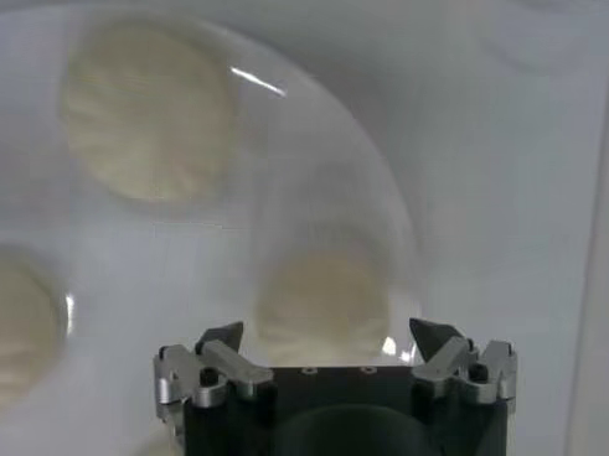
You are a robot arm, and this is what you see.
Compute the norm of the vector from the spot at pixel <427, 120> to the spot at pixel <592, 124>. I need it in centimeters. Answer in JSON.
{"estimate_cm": 14.2}
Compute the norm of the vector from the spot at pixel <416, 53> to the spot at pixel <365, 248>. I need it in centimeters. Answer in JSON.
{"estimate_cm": 12.8}
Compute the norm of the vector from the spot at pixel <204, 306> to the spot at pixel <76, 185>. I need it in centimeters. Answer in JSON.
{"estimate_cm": 9.3}
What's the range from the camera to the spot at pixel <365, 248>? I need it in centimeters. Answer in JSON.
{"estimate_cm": 25.3}
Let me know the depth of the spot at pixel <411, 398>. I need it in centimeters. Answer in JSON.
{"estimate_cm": 14.4}
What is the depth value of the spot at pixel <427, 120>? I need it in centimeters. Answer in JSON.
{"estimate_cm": 26.6}
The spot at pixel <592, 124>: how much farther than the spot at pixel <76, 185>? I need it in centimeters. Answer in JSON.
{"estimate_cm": 9.3}
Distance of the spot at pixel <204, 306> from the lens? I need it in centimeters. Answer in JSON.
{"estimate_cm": 23.5}
